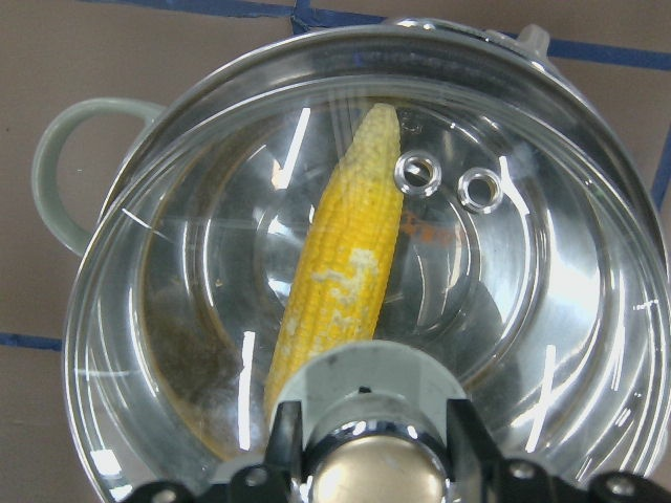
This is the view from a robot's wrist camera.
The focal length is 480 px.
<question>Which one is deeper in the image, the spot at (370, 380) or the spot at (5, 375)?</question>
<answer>The spot at (5, 375).</answer>
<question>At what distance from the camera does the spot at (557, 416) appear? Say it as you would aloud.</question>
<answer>Nine inches.</answer>
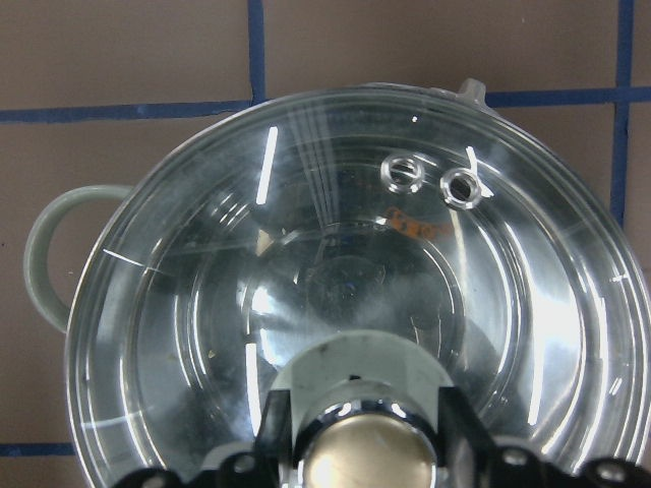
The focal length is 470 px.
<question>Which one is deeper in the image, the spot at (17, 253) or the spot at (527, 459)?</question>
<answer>The spot at (17, 253).</answer>
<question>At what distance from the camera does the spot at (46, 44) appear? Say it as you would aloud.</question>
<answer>Twelve inches.</answer>
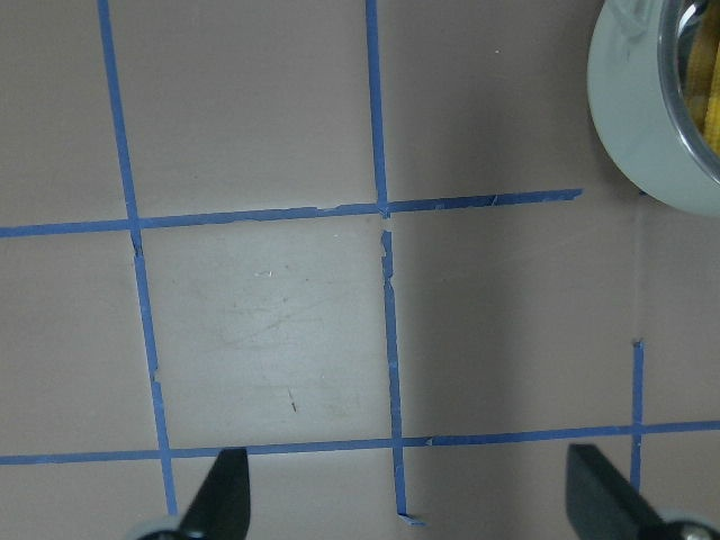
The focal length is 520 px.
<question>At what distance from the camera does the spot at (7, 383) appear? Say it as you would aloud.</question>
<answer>Twenty-one inches.</answer>
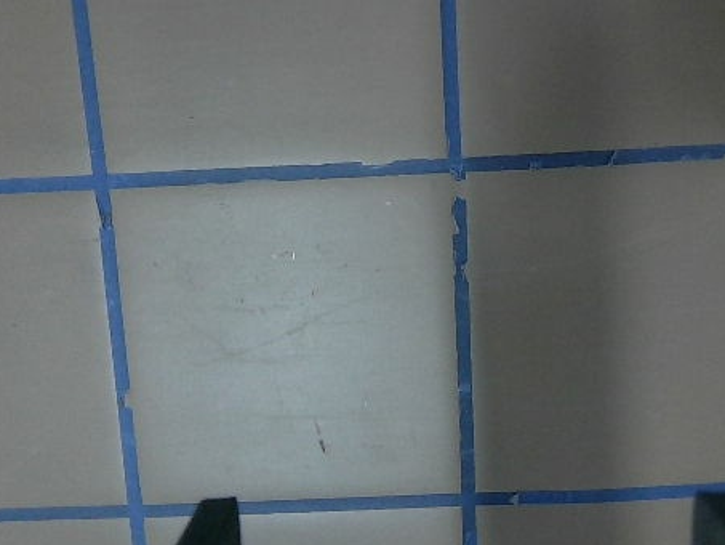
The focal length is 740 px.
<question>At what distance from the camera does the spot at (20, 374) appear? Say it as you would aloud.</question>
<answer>Twenty-two inches.</answer>
